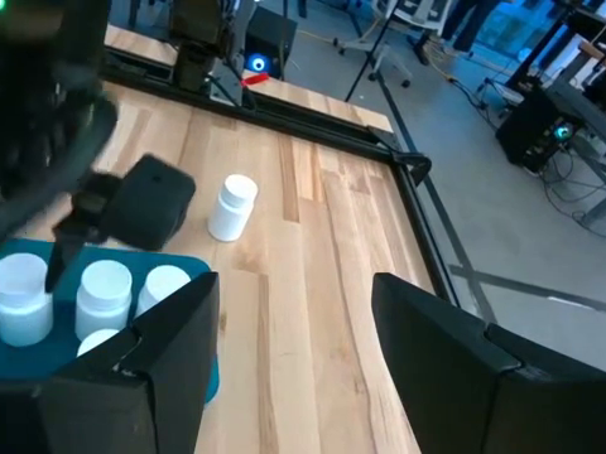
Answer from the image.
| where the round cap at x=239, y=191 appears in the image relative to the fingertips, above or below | above |
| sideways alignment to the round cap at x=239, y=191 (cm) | left by 4 |
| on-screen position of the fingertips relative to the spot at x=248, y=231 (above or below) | below |
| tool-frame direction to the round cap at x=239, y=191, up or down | down |
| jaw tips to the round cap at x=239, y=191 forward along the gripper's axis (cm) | 32 |
